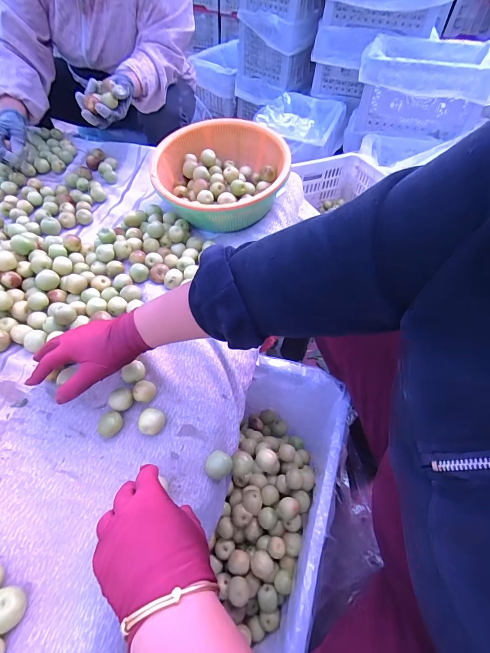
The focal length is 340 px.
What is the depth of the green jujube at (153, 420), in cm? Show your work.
Endpoints: (151, 407), (151, 436)
Real size ≈ 3.4 cm
Size in the image = 436 − 407 = 29 px
Depth = focal length × real size / size in the image = 340 × 3.4 / 29 = 39.9 cm
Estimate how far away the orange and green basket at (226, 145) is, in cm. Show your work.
Endpoints: (149, 175), (289, 175)
Real size ≈ 28.1 cm
Size in the image = 289 − 149 = 140 px
Depth = focal length × real size / size in the image = 340 × 28.1 / 140 = 68.2 cm
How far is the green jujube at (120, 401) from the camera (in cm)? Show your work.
Endpoints: (107, 400), (133, 400)
Real size ≈ 3.3 cm
Size in the image = 133 − 107 = 26 px
Depth = focal length × real size / size in the image = 340 × 3.3 / 26 = 43.2 cm
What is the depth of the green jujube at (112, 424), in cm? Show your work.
Endpoints: (110, 411), (110, 438)
Real size ≈ 3.4 cm
Size in the image = 438 − 411 = 27 px
Depth = focal length × real size / size in the image = 340 × 3.4 / 27 = 42.8 cm
